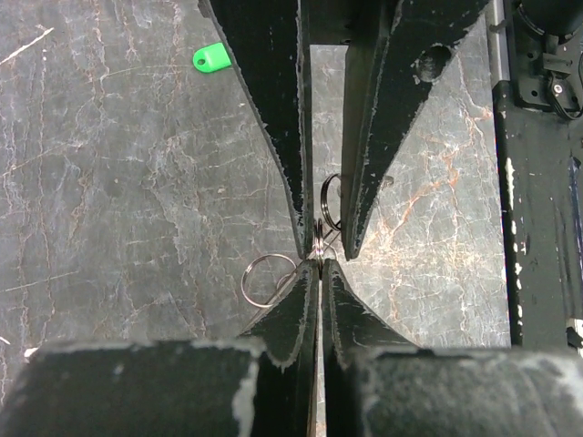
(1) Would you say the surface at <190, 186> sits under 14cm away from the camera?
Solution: No.
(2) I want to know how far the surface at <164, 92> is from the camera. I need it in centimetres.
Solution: 31.4
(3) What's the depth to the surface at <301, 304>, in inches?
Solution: 4.0
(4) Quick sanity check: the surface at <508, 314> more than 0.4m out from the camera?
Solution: No.
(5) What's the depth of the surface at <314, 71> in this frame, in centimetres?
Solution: 32.9
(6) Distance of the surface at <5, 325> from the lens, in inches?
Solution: 10.4
